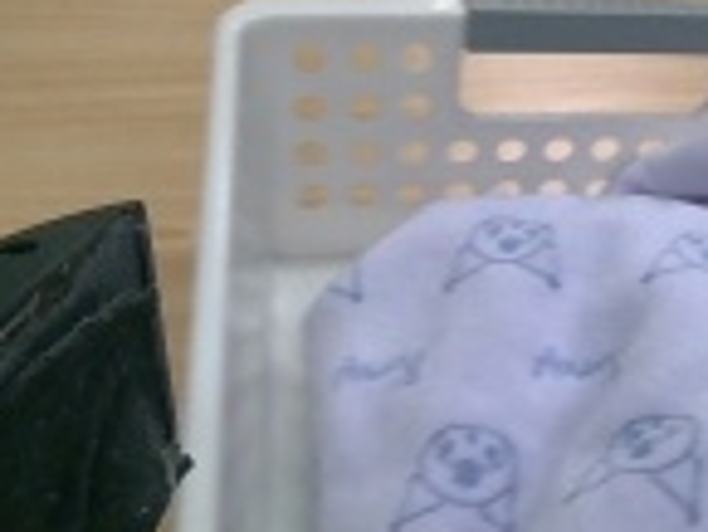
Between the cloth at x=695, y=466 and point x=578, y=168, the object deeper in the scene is point x=578, y=168.
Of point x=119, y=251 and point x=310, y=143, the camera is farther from point x=310, y=143.
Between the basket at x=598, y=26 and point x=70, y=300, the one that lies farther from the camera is the basket at x=598, y=26.
